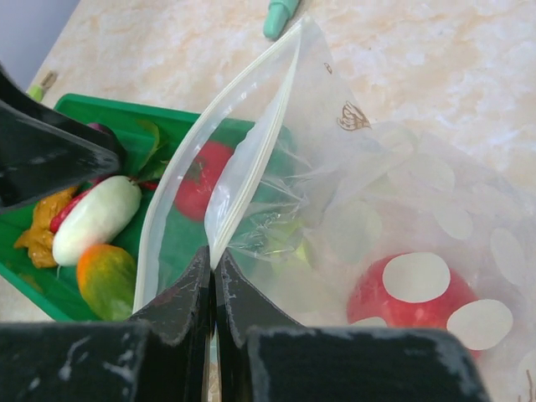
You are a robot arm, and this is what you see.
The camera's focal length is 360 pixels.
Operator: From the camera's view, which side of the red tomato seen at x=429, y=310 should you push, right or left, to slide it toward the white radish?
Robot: right
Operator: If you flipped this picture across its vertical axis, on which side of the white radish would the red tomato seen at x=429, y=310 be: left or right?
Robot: left
